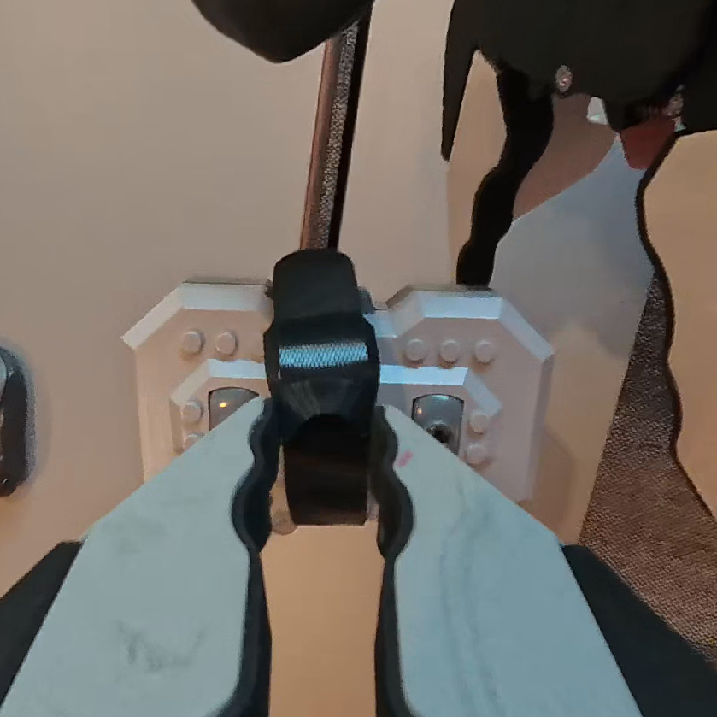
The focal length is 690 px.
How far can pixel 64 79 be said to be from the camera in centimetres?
39.5

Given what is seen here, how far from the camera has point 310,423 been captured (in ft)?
0.442

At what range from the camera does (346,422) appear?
0.444ft

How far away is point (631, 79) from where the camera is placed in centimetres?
16.0

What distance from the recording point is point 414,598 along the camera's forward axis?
0.269 ft

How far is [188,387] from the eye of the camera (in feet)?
0.524

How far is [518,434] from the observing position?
169 millimetres

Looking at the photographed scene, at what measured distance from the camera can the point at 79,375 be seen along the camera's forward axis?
41.4 cm

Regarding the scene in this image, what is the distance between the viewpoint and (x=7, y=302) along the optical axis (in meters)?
0.417
